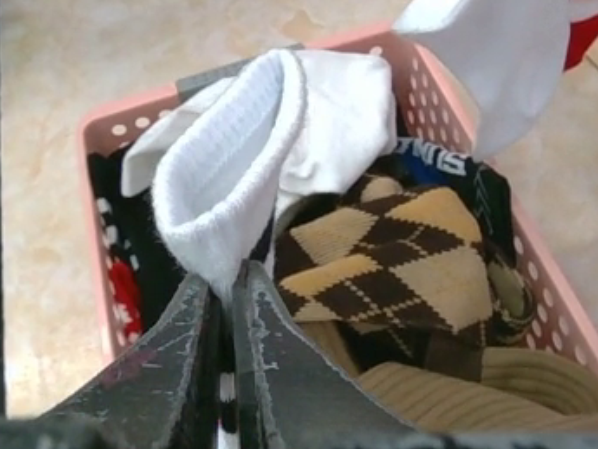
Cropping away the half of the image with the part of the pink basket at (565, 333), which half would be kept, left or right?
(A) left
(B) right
(A)
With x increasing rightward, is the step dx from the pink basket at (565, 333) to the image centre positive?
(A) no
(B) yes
(A)
